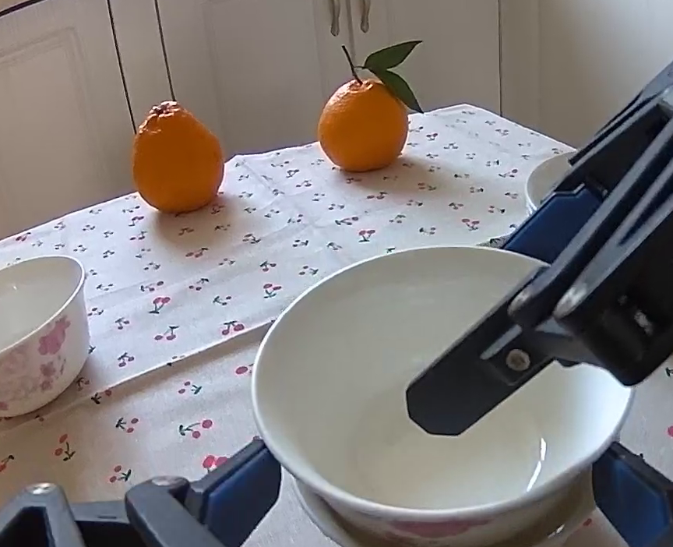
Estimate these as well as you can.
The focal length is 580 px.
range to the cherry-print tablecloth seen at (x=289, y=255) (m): 0.40
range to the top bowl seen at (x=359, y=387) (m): 0.19
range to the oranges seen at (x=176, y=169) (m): 0.46
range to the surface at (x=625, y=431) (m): 0.23
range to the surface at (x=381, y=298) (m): 0.20
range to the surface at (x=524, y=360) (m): 0.12
